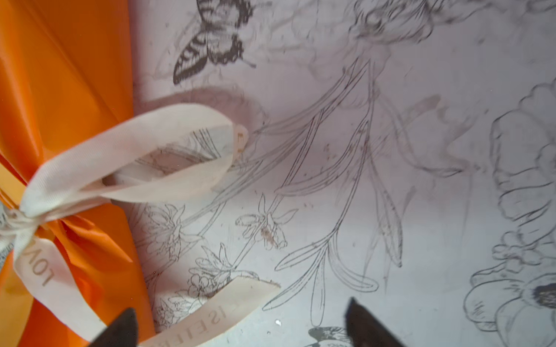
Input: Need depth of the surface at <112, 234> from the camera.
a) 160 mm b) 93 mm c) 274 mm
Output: a) 160 mm
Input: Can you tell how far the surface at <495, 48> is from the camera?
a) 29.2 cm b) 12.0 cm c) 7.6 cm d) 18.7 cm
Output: d) 18.7 cm
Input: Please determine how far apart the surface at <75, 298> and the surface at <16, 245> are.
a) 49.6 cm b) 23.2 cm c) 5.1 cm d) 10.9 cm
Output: c) 5.1 cm
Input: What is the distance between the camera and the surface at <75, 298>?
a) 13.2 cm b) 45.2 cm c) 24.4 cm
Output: a) 13.2 cm
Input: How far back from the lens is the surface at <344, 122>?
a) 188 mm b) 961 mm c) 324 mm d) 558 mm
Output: a) 188 mm
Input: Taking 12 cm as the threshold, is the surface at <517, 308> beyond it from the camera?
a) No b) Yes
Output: b) Yes
